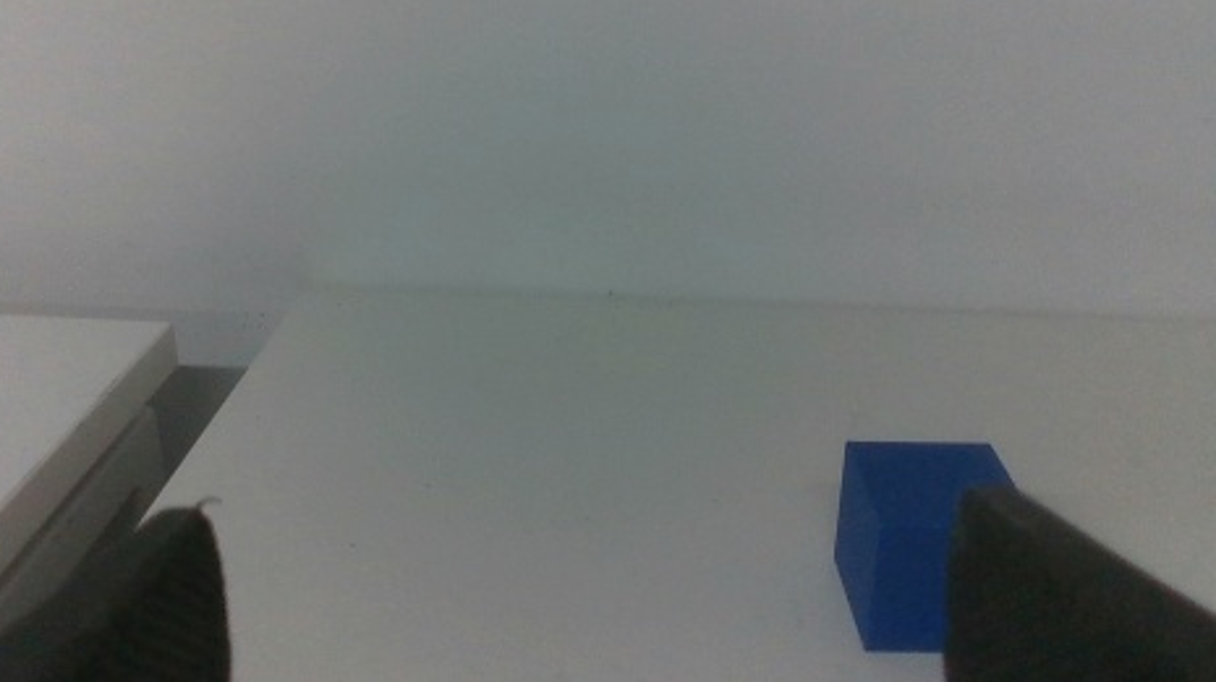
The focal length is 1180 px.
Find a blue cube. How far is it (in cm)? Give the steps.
Location: (908, 479)
Endpoints: (915, 649), (926, 443)
Size in pixels = √((926 − 915)² + (649 − 443)²) = 206 px
True size ≈ 7.0 cm
Distance from the camera = focal length × true size / size in pixels = 1180 × 7.0 / 206 = 40.1 cm
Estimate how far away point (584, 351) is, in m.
0.596
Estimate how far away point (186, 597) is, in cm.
10.7
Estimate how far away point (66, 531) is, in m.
0.511
